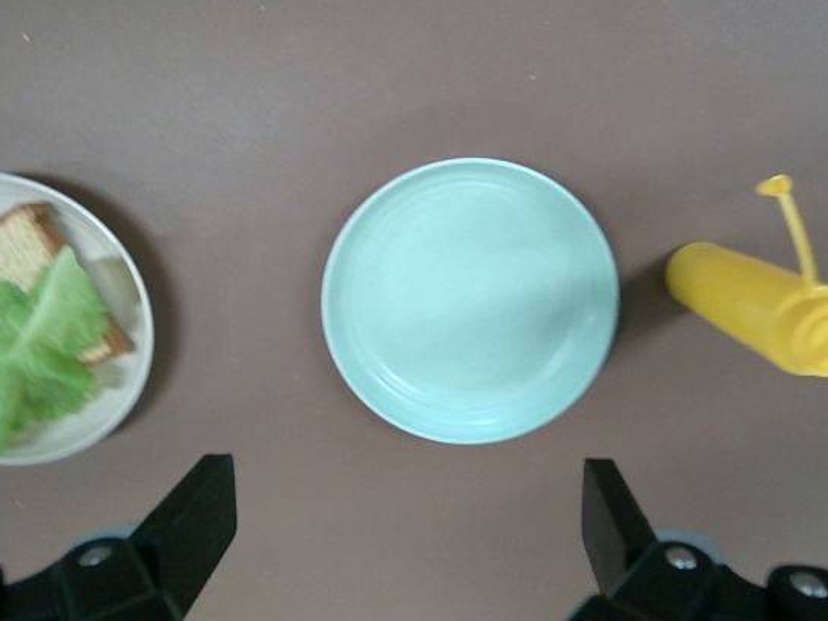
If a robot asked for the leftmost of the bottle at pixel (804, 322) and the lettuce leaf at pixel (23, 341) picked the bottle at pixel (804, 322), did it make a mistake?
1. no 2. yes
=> 2
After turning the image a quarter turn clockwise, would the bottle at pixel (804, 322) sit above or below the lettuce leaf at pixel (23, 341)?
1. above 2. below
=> 2
